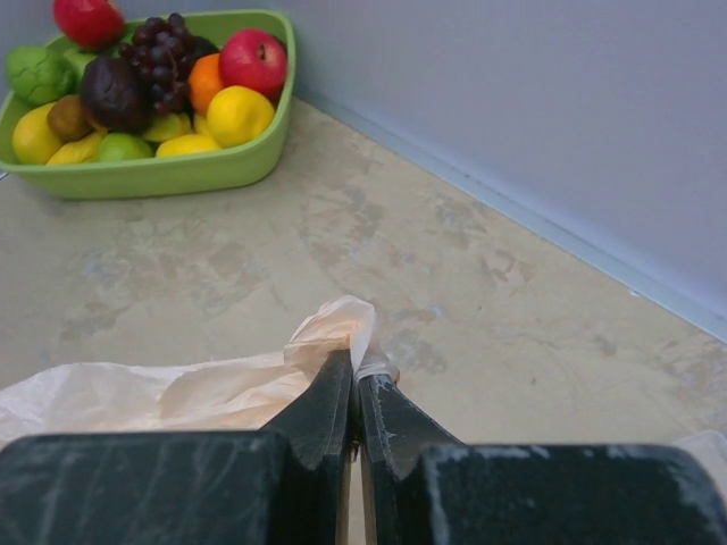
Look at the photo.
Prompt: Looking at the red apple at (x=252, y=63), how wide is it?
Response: I'd put it at 7.4 cm.

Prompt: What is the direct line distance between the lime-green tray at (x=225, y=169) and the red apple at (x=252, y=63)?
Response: Best guess: 12.0 cm.

